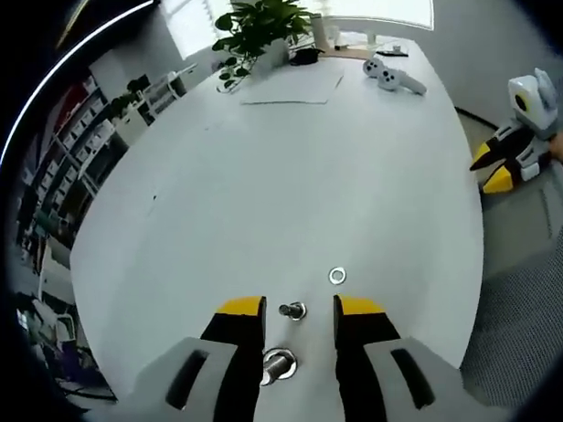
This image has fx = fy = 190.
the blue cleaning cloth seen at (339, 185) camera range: no blue cleaning cloth visible
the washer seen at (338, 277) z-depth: 20 centimetres
